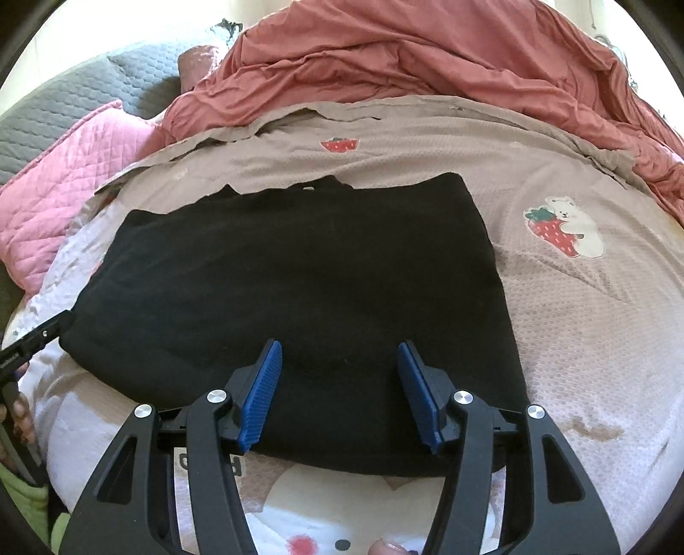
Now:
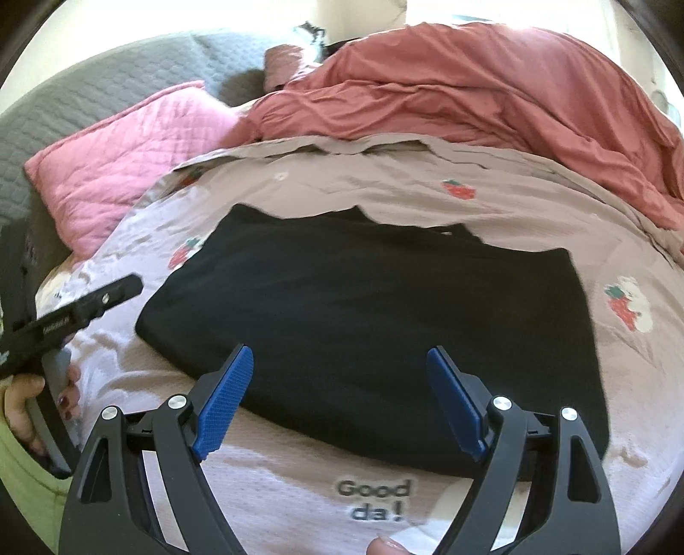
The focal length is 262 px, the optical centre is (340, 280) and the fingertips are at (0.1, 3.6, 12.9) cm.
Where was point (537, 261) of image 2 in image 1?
[418, 194]
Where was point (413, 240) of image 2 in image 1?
[277, 203]
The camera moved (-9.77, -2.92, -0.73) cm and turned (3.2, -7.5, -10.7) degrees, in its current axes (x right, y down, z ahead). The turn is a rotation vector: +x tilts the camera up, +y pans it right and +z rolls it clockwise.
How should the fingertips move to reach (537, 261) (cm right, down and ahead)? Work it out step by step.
Match in image 1: (418, 194)
Lens distortion: too large to triangulate
Depth ≈ 21.0 cm
Right of the camera ≈ 20.0 cm
Down from the camera ≈ -2.0 cm
Offset = (right, down, depth) - fingertips = (20.0, -2.0, 21.0) - (0.1, 3.6, 12.9) = (19.9, -5.6, 8.1) cm
Would the fingertips close on that exact spot? no
